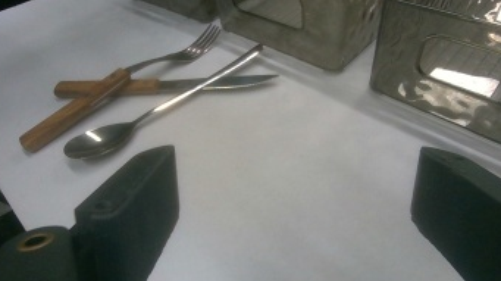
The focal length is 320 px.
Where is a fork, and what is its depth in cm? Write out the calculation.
Pixel: (85, 105)
Edge pixels: (21, 141), (219, 28)
Size in pixels = √((219 - 21)² + (141 - 28)²) = 228 px
Actual size ≈ 20.4 cm
Depth = focal length · actual size / size in pixels = 320 · 20.4 / 228 = 28.6 cm
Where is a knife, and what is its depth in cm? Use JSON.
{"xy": [143, 86], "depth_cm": 27.9}
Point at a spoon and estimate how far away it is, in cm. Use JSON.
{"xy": [106, 137], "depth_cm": 24.0}
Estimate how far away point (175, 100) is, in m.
0.268
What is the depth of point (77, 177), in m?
0.228
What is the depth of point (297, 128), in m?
0.239
